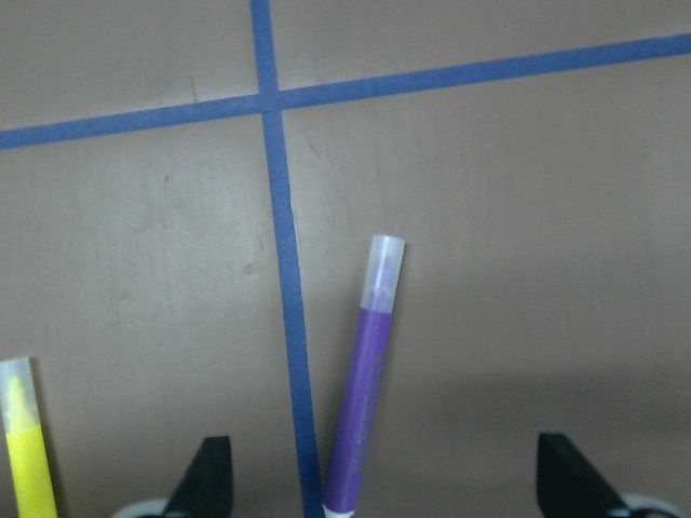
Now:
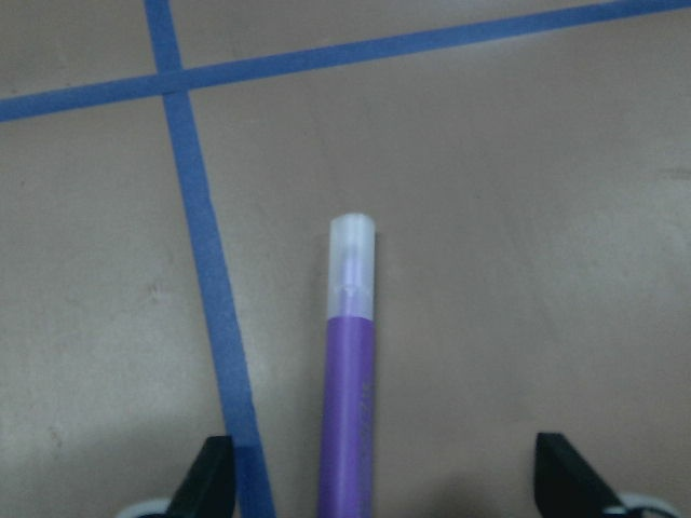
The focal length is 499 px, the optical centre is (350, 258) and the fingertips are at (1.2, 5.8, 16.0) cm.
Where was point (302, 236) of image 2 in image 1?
[353, 240]
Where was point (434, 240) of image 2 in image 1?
[449, 255]
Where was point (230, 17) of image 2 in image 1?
[318, 42]
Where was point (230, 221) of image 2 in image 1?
[303, 222]
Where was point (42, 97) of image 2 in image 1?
[178, 110]
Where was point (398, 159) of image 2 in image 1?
[435, 183]
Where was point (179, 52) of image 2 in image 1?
[277, 75]
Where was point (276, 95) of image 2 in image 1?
[347, 118]
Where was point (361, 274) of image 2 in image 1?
[387, 280]
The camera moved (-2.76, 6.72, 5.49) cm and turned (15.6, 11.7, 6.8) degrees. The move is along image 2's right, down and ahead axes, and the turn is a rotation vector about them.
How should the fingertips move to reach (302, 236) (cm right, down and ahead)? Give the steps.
In image 1: (353, 240)
Lens distortion: small
With the camera's turn undone = (353, 240) rotated by (-15.6, -11.7, -6.8) degrees = (254, 385)
Shift in y = 385 - 236 = 149 px
Pixels from centre = 385 - 258 = 127 px
Depth = (focal length × move down - pixels from centre × move ahead) / shift = (499 × 6.72 - 127 × 5.49) / 149 = (3353.28 - 697.23) / 149 = 2656.05 / 149 = 17.8 cm
Right of the camera = (x - centre x) × depth / focal length = (302 - 350) × 17.8 / 499 = -1.7 cm
Down from the camera = (y - centre y) × depth / focal length = (236 - 258) × 17.8 / 499 = -0.8 cm
From the fingertips = (right, down, depth) - fingertips = (-1.7, -0.8, 17.8) - (1.2, 5.8, 16.0) = (-2.9, -6.6, 1.8) cm
Would the fingertips close on that exact spot? no
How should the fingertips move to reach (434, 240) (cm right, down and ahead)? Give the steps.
In image 1: (449, 255)
Lens distortion: small
With the camera's turn undone = (449, 255) rotated by (-15.6, -11.7, -6.8) degrees = (354, 387)
Shift in y = 387 - 240 = 147 px
Pixels from centre = 387 - 258 = 129 px
Depth = (focal length × move down - pixels from centre × move ahead) / shift = (499 × 6.72 - 129 × 5.49) / 147 = (3353.28 - 708.21) / 147 = 2645.07 / 147 = 18.0 cm
Right of the camera = (x - centre x) × depth / focal length = (434 - 350) × 18.0 / 499 = 3.0 cm
Down from the camera = (y - centre y) × depth / focal length = (240 - 258) × 18.0 / 499 = -0.6 cm
From the fingertips = (right, down, depth) - fingertips = (3.0, -0.6, 18.0) - (1.2, 5.8, 16.0) = (1.8, -6.4, 2.0) cm
Would the fingertips close on that exact spot? no
